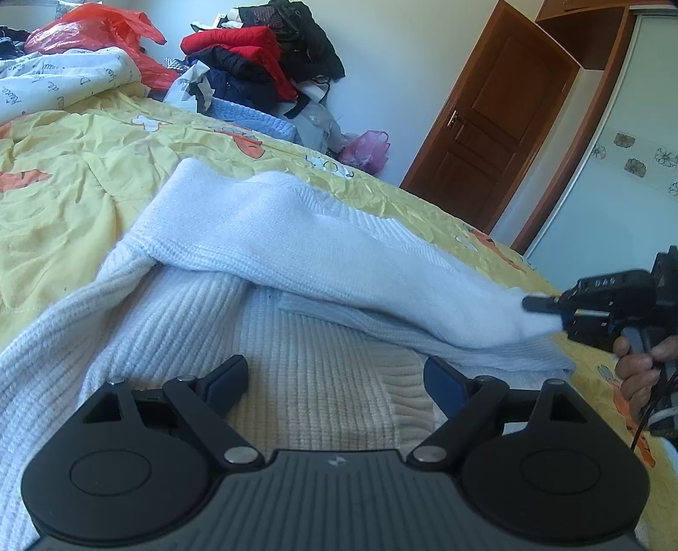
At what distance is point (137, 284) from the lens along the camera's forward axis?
14.0 cm

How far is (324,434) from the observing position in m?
0.13

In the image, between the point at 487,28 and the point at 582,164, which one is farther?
the point at 487,28

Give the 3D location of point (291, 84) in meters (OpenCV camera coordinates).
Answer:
(-0.257, -1.042, 1.544)

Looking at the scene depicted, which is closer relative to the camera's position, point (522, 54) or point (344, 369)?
point (344, 369)

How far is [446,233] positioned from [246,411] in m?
0.50

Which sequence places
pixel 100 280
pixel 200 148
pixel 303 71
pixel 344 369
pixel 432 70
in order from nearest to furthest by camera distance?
pixel 100 280
pixel 344 369
pixel 200 148
pixel 303 71
pixel 432 70

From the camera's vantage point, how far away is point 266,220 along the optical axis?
22.9 cm

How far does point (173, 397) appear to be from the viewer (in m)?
0.08

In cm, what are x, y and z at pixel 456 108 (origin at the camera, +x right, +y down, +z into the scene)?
(84.9, -121.5, 201.7)

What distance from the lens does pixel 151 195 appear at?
0.766ft

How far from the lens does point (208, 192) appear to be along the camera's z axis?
24.0cm

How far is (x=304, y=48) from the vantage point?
1505mm

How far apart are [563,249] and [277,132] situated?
1.26 metres

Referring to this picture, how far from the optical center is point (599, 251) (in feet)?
3.27

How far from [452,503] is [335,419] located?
10.4 cm

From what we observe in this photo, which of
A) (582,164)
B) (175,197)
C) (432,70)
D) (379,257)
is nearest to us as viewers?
(175,197)

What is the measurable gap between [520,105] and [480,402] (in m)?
2.69

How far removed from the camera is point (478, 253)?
0.56 metres

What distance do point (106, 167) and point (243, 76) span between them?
1341 mm

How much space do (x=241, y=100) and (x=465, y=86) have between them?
5.194 ft

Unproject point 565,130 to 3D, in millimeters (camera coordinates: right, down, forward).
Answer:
(1764, -1149, 1899)

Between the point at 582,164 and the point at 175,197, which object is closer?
the point at 175,197
